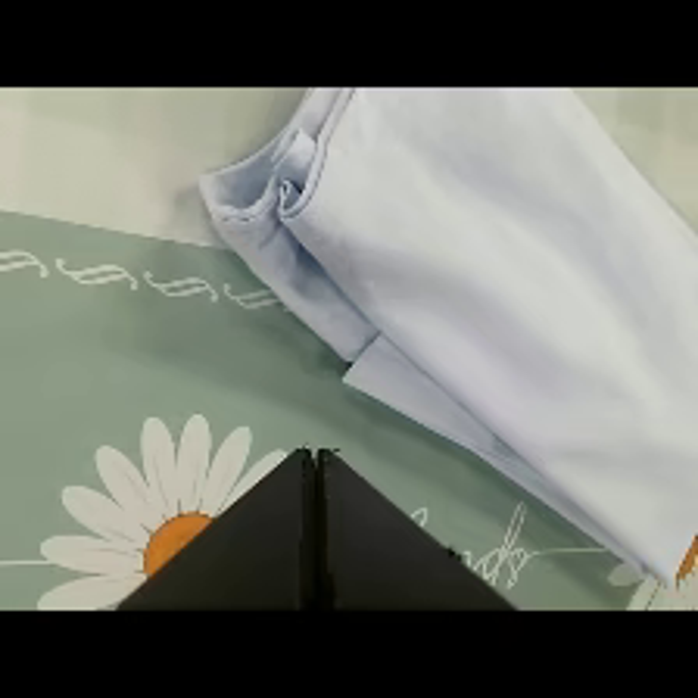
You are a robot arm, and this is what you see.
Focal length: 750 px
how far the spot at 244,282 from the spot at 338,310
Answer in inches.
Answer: In the real scene, the spot at 244,282 and the spot at 338,310 are separated by 2 inches, point to point.
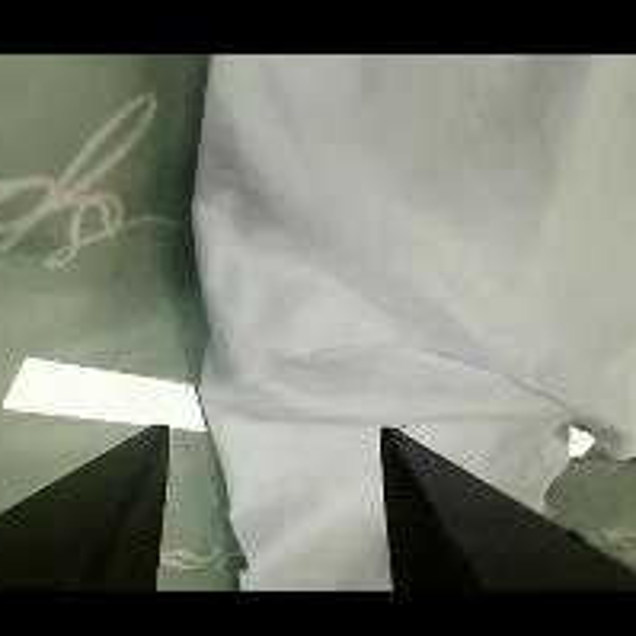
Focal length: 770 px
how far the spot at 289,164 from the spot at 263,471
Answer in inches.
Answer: In the real scene, the spot at 289,164 and the spot at 263,471 are separated by 5 inches, point to point.
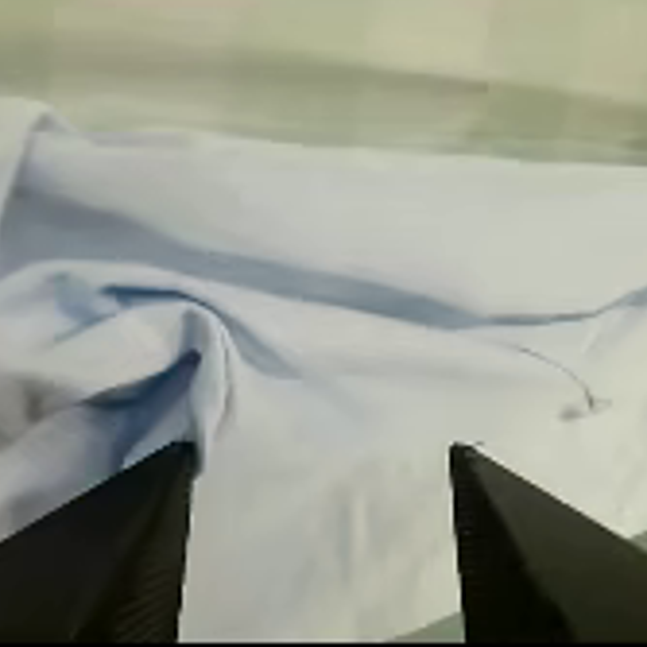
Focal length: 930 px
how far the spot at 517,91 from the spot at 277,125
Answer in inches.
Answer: In the real scene, the spot at 517,91 and the spot at 277,125 are separated by 3 inches, point to point.
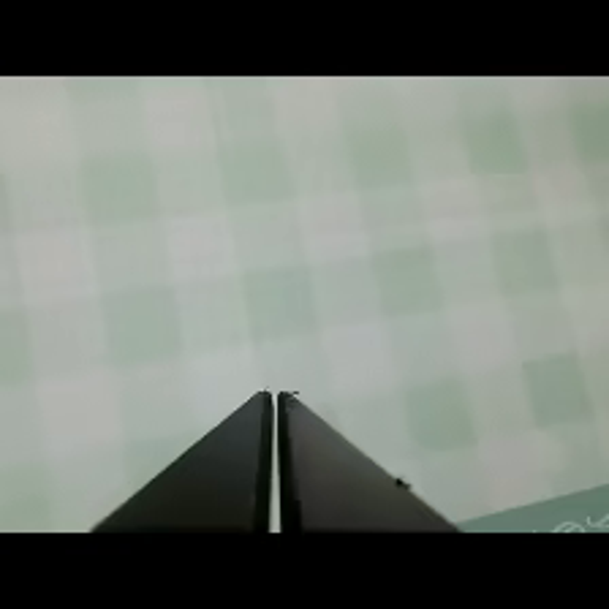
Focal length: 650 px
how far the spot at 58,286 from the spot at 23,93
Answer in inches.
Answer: In the real scene, the spot at 58,286 and the spot at 23,93 are separated by 4 inches, point to point.
